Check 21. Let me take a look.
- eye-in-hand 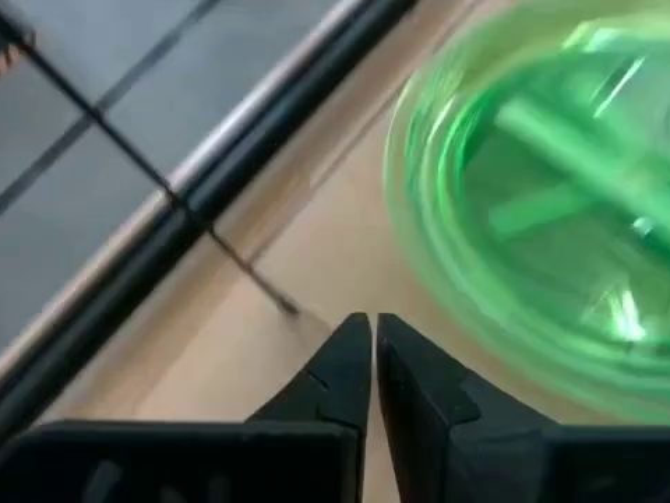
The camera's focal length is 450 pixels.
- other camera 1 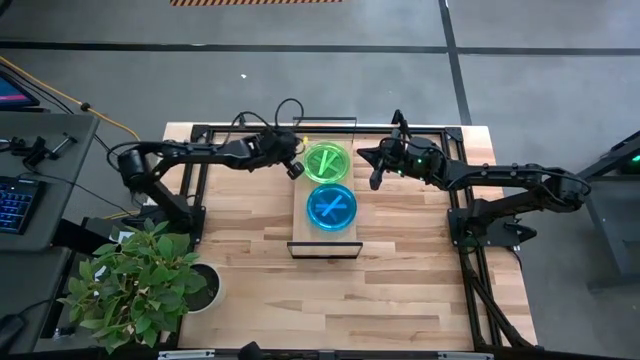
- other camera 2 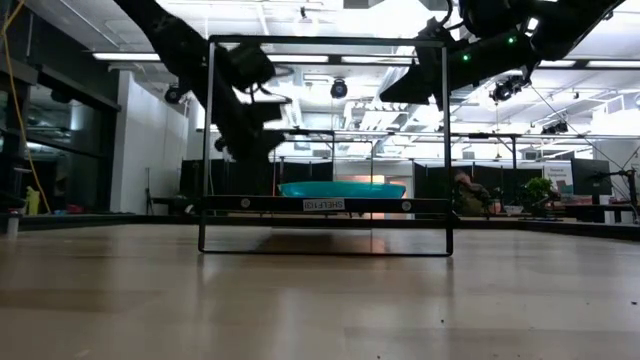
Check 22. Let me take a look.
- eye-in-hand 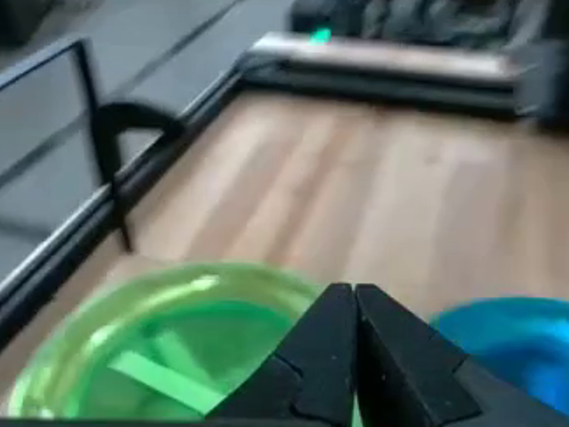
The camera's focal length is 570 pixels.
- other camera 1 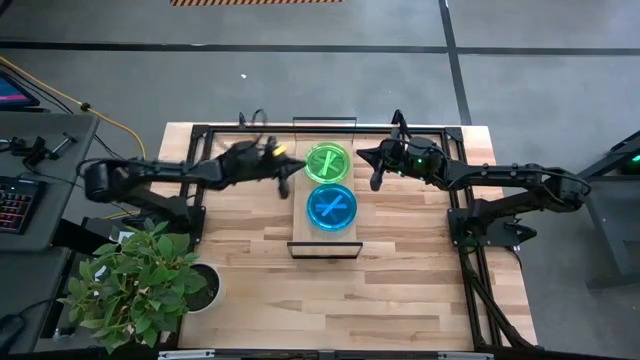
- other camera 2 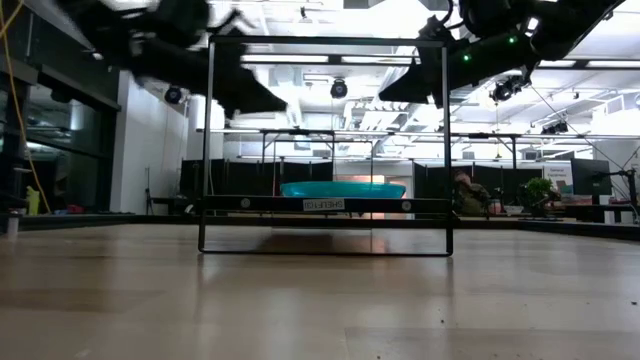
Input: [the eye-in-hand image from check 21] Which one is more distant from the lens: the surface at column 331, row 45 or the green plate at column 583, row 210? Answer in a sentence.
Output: It would be the surface at column 331, row 45.
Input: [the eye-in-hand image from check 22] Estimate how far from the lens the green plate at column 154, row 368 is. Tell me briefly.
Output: 28.1 cm, roughly.
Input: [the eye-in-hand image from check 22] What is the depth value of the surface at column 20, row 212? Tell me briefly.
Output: Maybe 191.5 cm.
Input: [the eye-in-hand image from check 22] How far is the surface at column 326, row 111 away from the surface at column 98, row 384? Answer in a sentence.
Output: That's roughly 40.9 cm.
